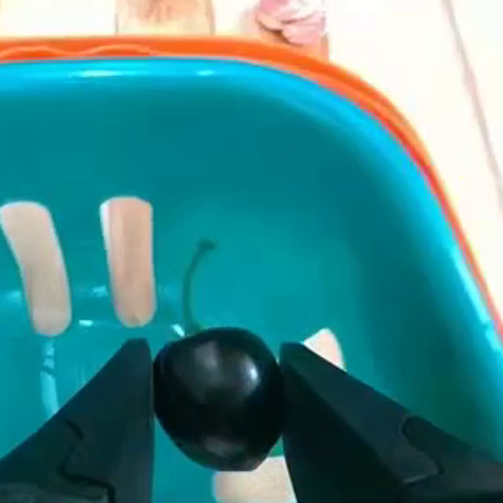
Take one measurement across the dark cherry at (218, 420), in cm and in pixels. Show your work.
Real span ≈ 2.5 cm
Edge pixels: (218, 328), (218, 470)
Span in the image = 470 - 328 = 142 px
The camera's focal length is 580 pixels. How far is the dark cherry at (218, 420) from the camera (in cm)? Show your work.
Depth = focal length × real span / span in the image = 580 × 2.5 / 142 = 10.2 cm
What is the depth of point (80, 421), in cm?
7.2
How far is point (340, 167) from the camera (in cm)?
10.5
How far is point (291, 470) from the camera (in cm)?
9.6
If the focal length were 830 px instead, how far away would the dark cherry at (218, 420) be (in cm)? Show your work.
Depth = focal length × real span / span in the image = 830 × 2.5 / 142 = 14.6 cm
